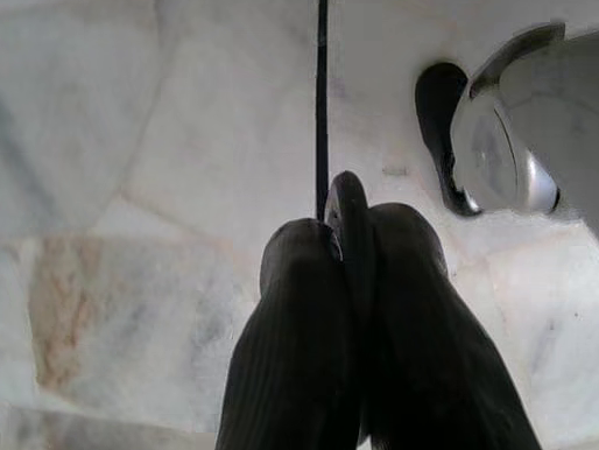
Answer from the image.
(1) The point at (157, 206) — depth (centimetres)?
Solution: 69.1 cm
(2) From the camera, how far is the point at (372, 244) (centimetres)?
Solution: 7.3 cm
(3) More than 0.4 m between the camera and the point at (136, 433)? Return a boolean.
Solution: true
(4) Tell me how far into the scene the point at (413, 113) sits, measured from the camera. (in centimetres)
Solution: 59.1 cm
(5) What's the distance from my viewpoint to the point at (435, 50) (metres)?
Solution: 0.567 m
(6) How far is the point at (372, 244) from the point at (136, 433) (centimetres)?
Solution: 87.3 cm
